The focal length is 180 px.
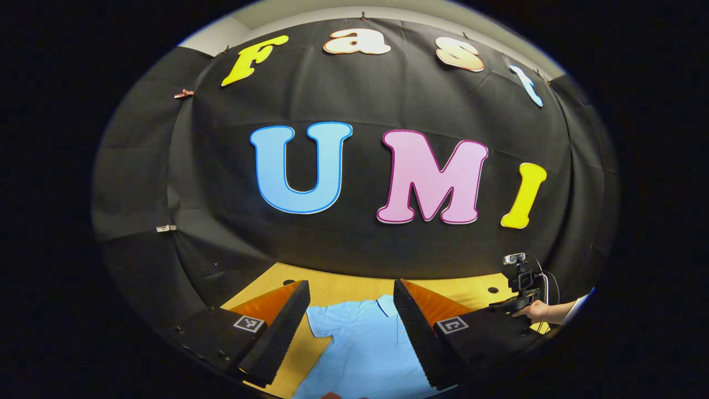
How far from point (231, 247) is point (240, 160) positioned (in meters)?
0.41

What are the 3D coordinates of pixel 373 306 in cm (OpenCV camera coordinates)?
(5.1, 38.9, 50.2)

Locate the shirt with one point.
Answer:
(365, 343)

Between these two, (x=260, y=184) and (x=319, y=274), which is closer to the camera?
(x=260, y=184)

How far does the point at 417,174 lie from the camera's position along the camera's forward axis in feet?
1.57

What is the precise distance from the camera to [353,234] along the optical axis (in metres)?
0.57

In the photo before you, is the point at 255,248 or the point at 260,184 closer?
the point at 260,184

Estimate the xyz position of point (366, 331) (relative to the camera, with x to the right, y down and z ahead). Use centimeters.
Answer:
(2.5, 41.1, 38.0)

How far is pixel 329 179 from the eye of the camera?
0.49 meters

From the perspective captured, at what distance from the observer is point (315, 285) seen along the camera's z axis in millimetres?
608

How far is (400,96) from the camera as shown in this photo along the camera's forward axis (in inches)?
16.35

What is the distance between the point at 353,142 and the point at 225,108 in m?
0.53

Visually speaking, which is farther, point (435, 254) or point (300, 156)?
point (435, 254)

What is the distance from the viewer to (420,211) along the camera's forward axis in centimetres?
51.6

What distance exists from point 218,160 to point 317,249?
1.770 ft

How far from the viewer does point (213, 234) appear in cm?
55.2

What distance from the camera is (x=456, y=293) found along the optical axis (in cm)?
53.8

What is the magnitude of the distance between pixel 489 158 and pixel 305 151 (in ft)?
1.87
